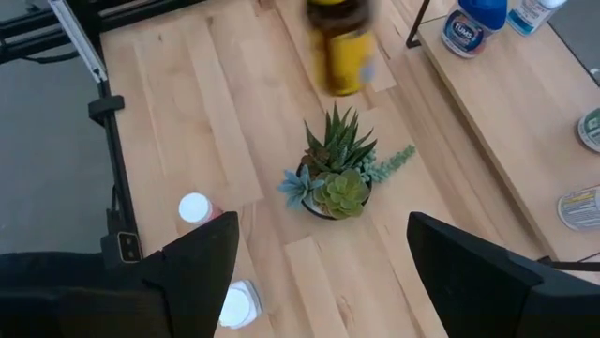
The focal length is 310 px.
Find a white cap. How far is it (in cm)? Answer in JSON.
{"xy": [194, 206], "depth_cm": 38.9}
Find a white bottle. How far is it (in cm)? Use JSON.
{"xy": [523, 23], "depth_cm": 46.7}
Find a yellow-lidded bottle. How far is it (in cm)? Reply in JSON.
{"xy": [338, 17], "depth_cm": 27.6}
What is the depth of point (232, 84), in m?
0.531
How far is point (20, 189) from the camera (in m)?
1.221
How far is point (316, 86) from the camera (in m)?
0.522
